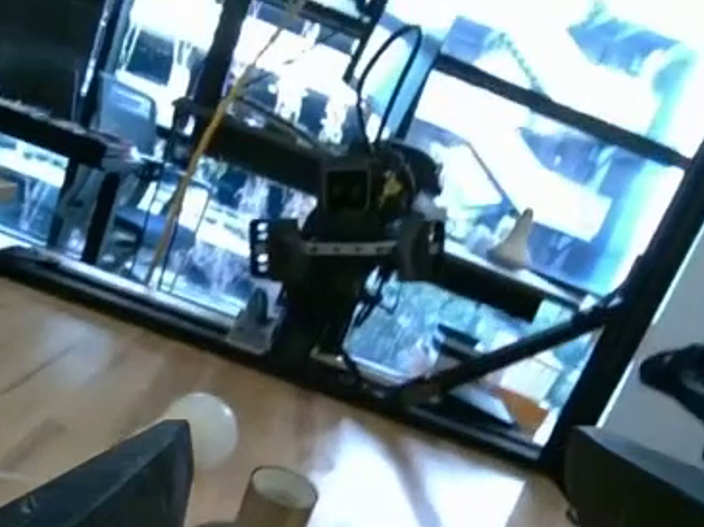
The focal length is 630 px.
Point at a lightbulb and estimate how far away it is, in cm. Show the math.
Position in the image: (210, 441)
Endpoints: (183, 396), (227, 457)
Size in the image = √((227 − 183)² + (457 − 396)²) = 75 px
Physical size ≈ 5.9 cm
Depth = focal length × physical size / size in the image = 630 × 5.9 / 75 = 49.6 cm
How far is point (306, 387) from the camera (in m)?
0.789
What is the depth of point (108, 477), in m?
0.080
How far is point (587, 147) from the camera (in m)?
2.956
